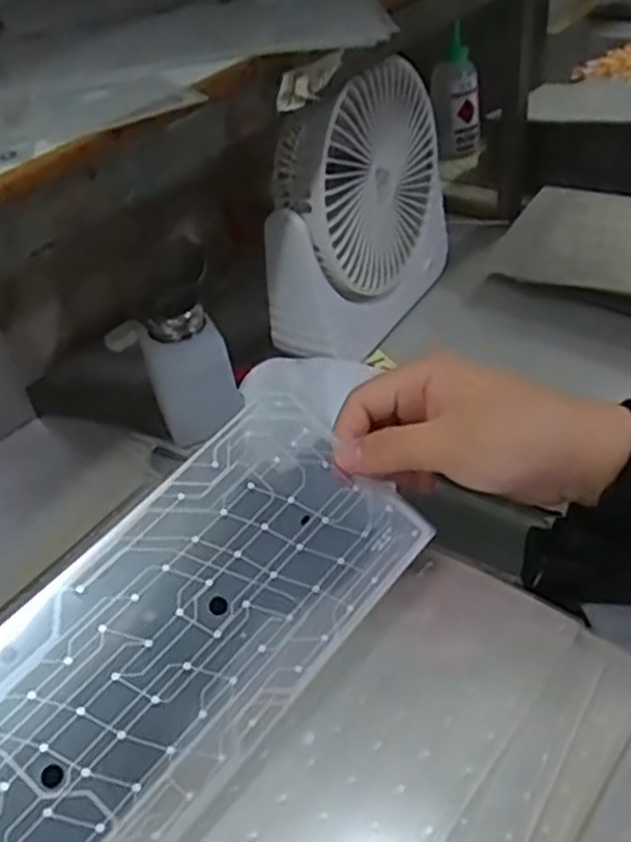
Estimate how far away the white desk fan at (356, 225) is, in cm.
57.3
